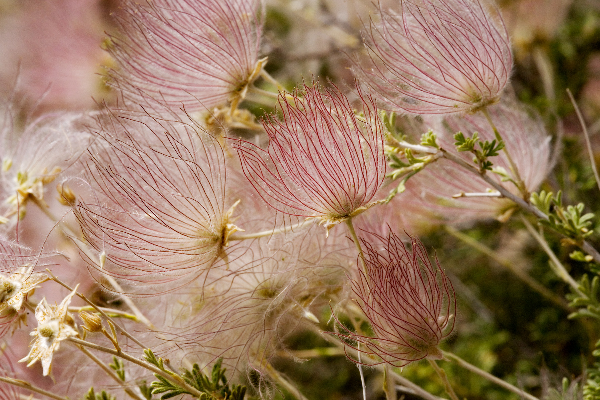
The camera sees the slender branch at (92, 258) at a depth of 17.6 cm.
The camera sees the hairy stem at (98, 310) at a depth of 16.3 cm.
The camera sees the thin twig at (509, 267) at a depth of 22.4 cm.
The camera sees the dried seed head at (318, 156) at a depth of 15.9 cm.
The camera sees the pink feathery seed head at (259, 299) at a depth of 17.6 cm.
